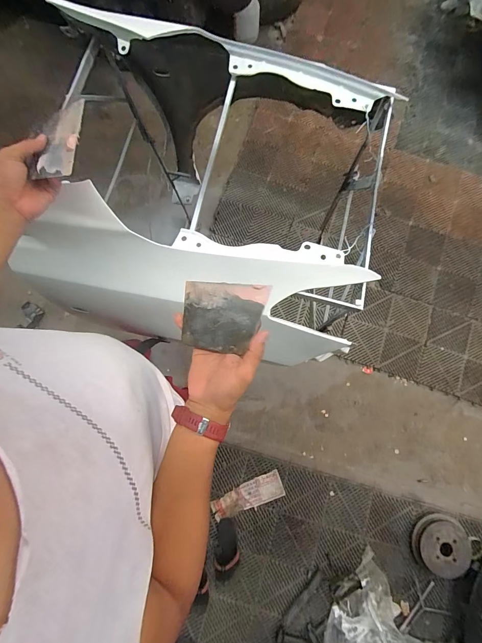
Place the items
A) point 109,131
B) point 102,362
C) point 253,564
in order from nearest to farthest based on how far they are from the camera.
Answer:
point 102,362, point 253,564, point 109,131

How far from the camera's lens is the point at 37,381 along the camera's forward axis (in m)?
0.31

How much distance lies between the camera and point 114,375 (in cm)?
43.2

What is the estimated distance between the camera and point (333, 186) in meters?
1.63

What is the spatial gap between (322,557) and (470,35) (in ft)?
8.95

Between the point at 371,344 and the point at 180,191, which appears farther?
the point at 371,344

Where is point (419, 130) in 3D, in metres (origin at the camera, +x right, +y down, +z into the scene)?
(1.001, -1.066, 1.725)

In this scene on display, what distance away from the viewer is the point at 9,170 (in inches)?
17.28

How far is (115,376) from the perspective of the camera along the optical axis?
432 millimetres

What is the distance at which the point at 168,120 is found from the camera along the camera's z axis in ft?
3.49

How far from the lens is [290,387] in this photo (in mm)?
1481

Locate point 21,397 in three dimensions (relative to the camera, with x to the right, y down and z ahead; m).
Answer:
(-0.197, 0.068, 0.277)

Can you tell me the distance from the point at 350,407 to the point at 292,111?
1588 mm

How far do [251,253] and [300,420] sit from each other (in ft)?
3.63

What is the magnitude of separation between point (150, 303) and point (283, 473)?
112.0cm

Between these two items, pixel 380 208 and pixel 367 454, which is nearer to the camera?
pixel 367 454

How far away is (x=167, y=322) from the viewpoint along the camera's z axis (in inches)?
26.89

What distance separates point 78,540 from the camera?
0.23 m

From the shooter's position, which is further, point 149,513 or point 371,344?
point 371,344

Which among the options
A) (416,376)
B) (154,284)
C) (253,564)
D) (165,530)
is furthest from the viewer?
(416,376)

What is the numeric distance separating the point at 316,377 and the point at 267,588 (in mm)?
915

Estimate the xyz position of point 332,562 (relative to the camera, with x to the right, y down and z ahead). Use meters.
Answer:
(0.398, 1.045, 1.339)

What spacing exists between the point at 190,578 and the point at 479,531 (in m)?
1.61
